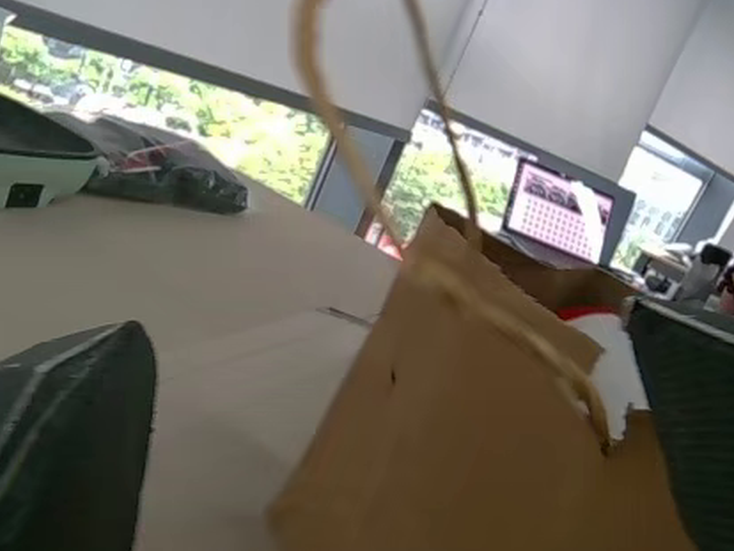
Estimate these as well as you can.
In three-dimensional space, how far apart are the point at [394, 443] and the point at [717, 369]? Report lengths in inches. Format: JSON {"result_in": 5.8}
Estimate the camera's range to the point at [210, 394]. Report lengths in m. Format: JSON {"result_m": 0.359}
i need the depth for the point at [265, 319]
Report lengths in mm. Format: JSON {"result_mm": 489}
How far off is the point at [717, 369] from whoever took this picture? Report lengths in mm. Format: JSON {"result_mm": 82}
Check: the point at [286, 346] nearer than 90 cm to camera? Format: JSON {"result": true}
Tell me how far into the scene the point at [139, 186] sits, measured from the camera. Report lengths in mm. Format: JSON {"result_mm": 627}
